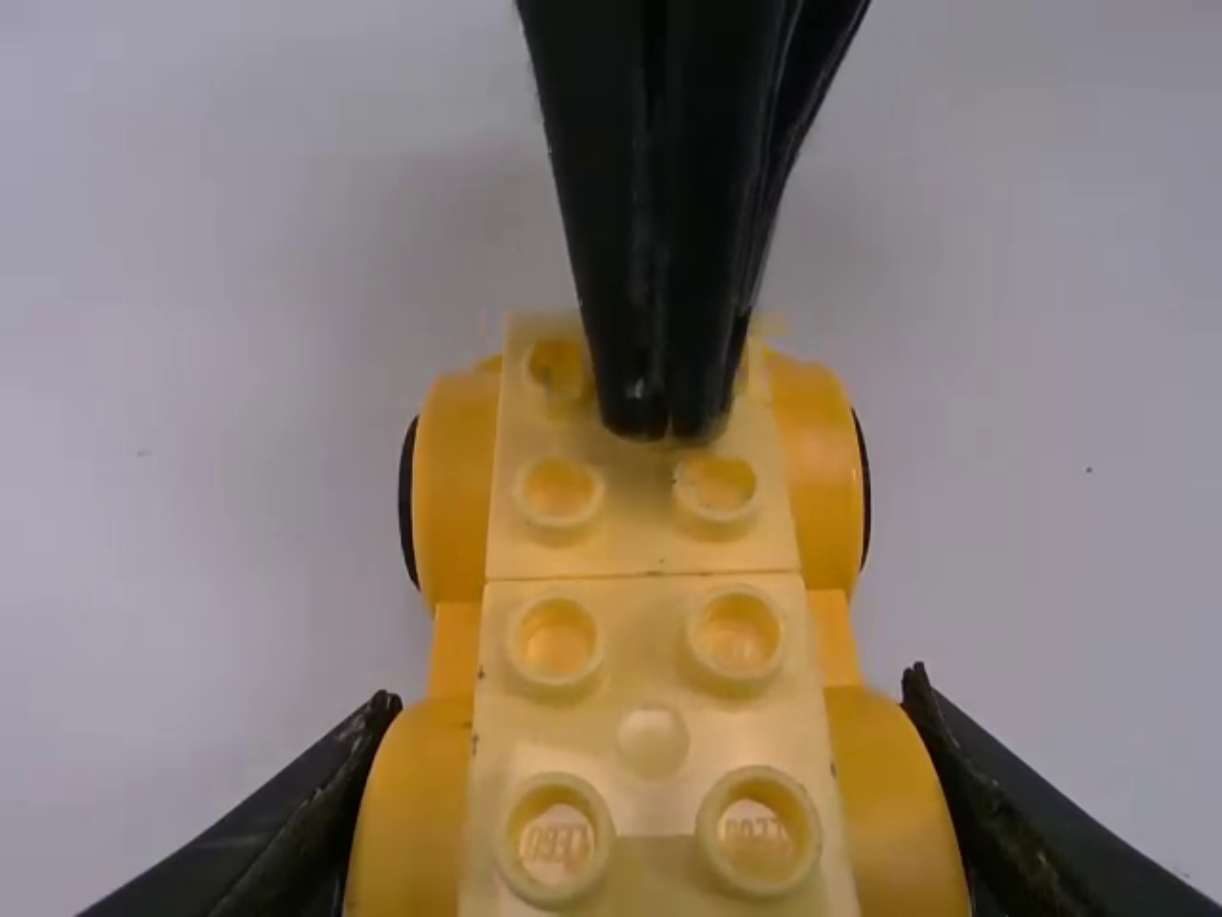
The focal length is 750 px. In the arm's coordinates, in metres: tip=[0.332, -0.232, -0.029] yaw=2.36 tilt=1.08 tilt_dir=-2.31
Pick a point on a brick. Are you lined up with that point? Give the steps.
Brick: pixel (638, 530)
Where the gripper would land if lowered vertically: (631, 736)
Error right in the picture ~ 0.003 m
Error up in the picture ~ 0.013 m
Picture right, in the arm's axes = (cos(yaw), sin(yaw)) = (cos(2.36), sin(2.36)) = (-0.710, 0.704)
Picture up, in the arm's axes = (-sin(yaw), cos(yaw)) = (-0.704, -0.710)
Move = error right * picture right + error up * picture up = 0.003 * (-0.710, 0.704) + 0.013 * (-0.704, -0.710) = (-0.011, -0.007) m
Target = tip + move = (0.332, -0.232) + (-0.011, -0.007) = (0.321, -0.239) m
Length of the move = sqrt((-0.011)**2 + (-0.007)**2) = 0.013 m
Lined up (within 0.02 m)? 0.013 < 0.02, so yes
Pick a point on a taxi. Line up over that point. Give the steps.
Taxi: pixel (455, 480)
Where the gripper would land if lowered vertically: (631, 736)
Error right in the picture ~ -0.020 m
Error up in the picture ~ 0.024 m
Picture right, in the arm's axes = (cos(yaw), sin(yaw)) = (cos(2.36), sin(2.36)) = (-0.710, 0.704)
Picture up, in the arm's axes = (-sin(yaw), cos(yaw)) = (-0.704, -0.710)
Move = error right * picture right + error up * picture up = -0.020 * (-0.710, 0.704) + 0.024 * (-0.704, -0.710) = (-0.003, -0.031) m
Target = tip + move = (0.332, -0.232) + (-0.003, -0.031) = (0.329, -0.263) m
Length of the move = sqrt((-0.003)**2 + (-0.031)**2) = 0.031 m
Lined up to begin with (within 0.02 m)? 0.031 >= 0.02, so no
